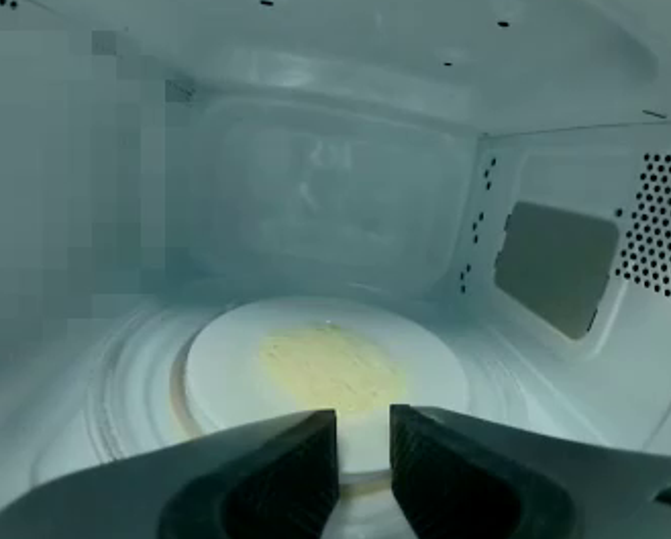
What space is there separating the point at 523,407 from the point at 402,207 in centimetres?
20.5

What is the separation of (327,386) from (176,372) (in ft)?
0.26

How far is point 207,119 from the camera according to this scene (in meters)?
0.25

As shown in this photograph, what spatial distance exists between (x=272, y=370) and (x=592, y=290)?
177 millimetres

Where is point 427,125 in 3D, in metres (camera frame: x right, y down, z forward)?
(0.084, -0.134, 0.260)

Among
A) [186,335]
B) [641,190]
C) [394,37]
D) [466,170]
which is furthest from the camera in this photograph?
[466,170]

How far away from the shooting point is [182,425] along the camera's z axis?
0.384 feet

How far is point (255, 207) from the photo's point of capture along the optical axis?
28.5 centimetres

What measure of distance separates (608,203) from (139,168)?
307 mm

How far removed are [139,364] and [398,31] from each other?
0.22 meters

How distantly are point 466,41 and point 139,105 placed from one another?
0.21 metres

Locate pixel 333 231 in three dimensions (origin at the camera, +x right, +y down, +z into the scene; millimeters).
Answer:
(-2, -37, 299)

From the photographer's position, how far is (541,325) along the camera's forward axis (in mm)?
176

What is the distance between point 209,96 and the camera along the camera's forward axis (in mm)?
244

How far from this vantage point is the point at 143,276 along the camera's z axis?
231 mm

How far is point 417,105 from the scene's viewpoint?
232 millimetres

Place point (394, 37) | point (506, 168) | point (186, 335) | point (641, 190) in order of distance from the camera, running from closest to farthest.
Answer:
point (641, 190) → point (394, 37) → point (186, 335) → point (506, 168)

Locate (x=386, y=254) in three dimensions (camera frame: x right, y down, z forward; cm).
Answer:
(5.1, -1.5, 30.8)

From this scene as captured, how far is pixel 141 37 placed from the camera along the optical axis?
5.09 inches

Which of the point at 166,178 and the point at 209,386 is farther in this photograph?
the point at 166,178

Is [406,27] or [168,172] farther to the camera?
[168,172]

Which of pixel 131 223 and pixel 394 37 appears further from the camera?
pixel 131 223

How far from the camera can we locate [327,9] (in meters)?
0.12
